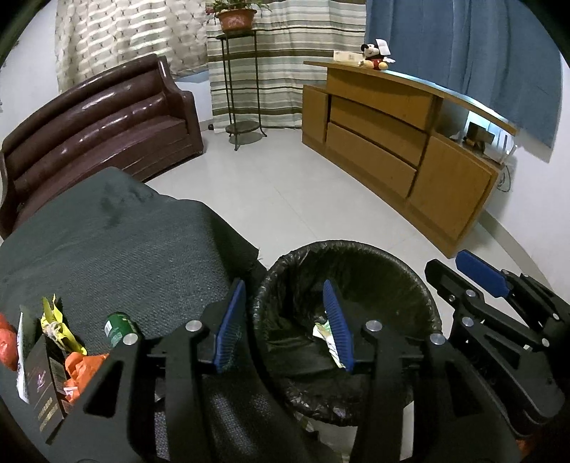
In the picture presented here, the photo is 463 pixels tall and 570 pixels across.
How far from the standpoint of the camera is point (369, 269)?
1.007 ft

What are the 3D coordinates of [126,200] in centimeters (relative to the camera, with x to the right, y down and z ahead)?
(-25.6, -4.7, 28.3)

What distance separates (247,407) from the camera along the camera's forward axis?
0.09 m

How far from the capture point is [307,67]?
1396mm

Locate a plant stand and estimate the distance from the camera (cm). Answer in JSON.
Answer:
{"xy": [242, 127], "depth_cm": 161.3}

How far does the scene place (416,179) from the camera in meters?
0.83

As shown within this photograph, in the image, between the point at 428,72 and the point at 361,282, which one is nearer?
the point at 361,282

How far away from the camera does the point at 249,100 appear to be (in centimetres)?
162.5

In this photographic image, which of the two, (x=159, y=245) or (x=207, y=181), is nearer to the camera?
(x=159, y=245)

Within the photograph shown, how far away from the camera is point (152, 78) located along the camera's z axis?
1.28 m

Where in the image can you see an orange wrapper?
(80, 366)

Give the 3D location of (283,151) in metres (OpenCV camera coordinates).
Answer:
(-0.015, -0.579, 1.535)

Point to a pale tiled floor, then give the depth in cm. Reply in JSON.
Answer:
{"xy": [302, 199], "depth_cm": 113.6}

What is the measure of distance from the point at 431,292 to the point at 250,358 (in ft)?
2.80

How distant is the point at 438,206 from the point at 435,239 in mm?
178

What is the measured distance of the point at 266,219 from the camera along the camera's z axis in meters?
1.04

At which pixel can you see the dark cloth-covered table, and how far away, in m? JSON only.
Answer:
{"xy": [117, 242], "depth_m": 0.169}

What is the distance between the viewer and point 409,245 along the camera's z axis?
883 mm

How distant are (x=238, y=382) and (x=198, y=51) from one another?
87.87 inches

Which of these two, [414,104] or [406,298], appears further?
[414,104]

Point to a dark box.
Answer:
[44,388]

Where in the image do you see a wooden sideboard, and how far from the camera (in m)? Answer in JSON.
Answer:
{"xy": [402, 142], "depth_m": 0.823}

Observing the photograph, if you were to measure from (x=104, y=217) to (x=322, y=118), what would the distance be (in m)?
1.32
